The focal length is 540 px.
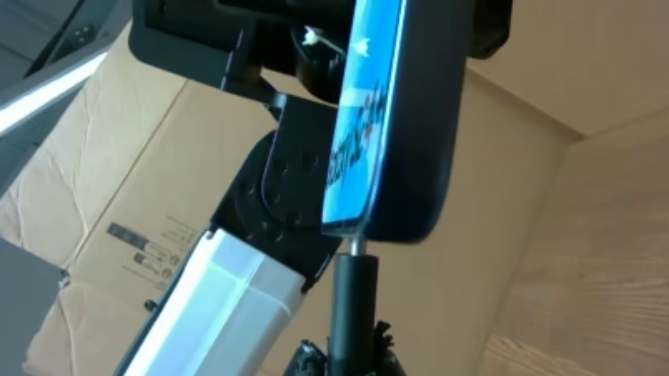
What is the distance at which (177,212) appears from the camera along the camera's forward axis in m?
0.925

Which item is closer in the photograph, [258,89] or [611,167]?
[258,89]

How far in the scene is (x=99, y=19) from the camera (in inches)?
140.90

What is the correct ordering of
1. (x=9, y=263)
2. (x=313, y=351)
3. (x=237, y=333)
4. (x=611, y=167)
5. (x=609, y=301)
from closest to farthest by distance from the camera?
(x=313, y=351), (x=237, y=333), (x=609, y=301), (x=611, y=167), (x=9, y=263)

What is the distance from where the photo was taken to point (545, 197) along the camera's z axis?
99.4 cm

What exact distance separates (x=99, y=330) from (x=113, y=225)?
6.79 inches

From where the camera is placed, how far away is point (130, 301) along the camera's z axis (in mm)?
912

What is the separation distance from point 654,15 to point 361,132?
66.4 cm

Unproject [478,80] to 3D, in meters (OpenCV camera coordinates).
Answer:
(0.270, -0.200, 0.991)

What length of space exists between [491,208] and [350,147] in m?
0.954

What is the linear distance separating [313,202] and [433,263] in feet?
2.481

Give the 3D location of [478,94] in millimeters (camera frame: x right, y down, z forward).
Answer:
(274, -178, 1008)

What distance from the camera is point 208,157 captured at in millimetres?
932

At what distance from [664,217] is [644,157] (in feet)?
0.434

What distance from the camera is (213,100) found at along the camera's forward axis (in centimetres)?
93.8

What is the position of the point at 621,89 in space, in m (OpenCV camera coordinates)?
(0.412, -0.142, 0.749)

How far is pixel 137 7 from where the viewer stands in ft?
0.827

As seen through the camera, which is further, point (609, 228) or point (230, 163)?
point (230, 163)

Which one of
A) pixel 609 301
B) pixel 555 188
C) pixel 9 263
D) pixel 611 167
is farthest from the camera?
pixel 9 263

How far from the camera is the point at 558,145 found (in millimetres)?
1011

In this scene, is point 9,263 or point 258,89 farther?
point 9,263

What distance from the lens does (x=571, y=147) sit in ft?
3.238

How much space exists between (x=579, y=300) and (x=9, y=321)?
348.2cm
